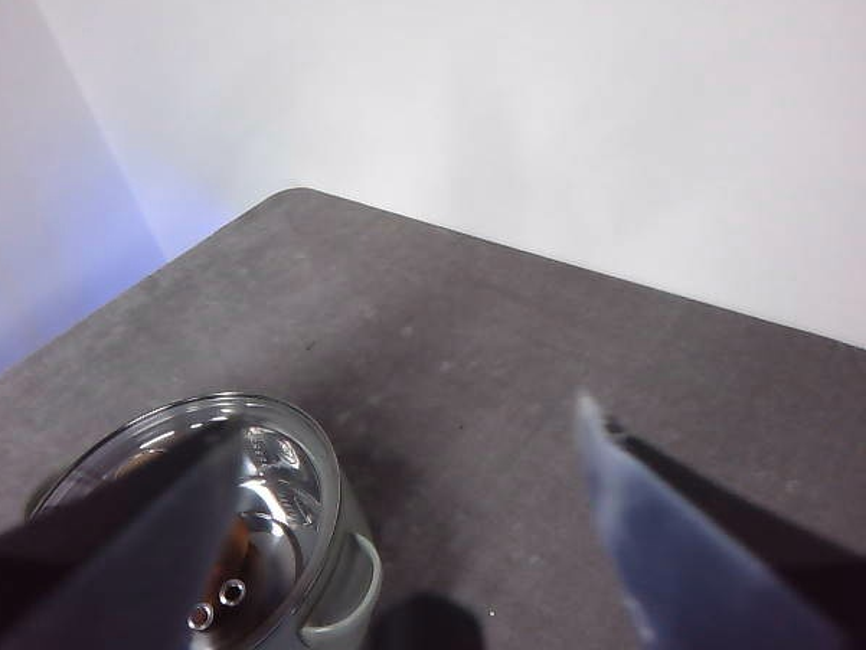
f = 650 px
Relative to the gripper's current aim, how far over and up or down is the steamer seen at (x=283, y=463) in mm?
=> 111 millimetres to the left and 251 millimetres down should do it.
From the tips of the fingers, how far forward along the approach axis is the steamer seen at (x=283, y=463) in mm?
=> Close to 344 millimetres.
